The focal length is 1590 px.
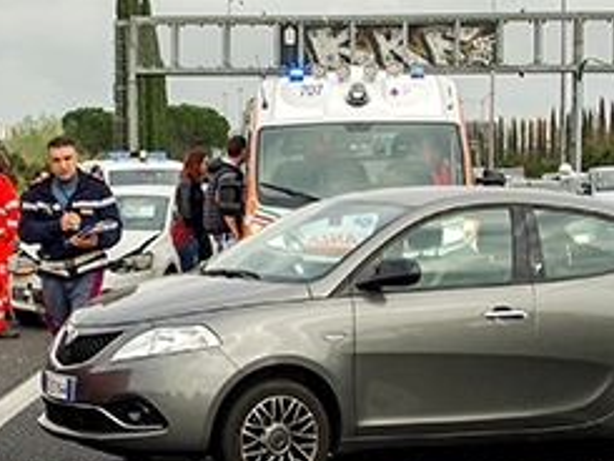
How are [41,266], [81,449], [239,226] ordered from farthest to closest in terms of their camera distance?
[239,226], [41,266], [81,449]

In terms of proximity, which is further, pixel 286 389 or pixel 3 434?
pixel 3 434

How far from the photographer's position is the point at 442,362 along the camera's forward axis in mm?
7678

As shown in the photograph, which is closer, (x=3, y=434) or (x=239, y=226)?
(x=3, y=434)

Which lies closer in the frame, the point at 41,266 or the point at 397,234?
the point at 397,234

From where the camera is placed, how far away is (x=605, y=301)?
26.7 feet

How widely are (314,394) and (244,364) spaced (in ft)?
1.40

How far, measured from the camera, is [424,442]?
25.3ft

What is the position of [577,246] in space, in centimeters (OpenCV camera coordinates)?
(137, 8, 828)

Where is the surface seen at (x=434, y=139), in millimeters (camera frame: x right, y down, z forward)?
(1140, -824, 14538)

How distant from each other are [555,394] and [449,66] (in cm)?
4362

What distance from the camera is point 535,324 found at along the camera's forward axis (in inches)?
312

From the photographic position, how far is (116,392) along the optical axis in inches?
284

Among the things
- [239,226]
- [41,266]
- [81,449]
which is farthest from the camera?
[239,226]

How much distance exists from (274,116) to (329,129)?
547 mm

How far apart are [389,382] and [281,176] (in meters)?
7.05

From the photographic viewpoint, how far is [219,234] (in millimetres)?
15139

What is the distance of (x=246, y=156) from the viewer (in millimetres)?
14927

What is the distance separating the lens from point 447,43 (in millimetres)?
51007

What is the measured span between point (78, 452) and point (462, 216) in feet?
7.92

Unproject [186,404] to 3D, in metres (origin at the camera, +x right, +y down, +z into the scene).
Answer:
(-0.54, 0.78, 7.13)

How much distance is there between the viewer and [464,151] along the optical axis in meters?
14.4

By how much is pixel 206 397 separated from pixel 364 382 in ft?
2.62
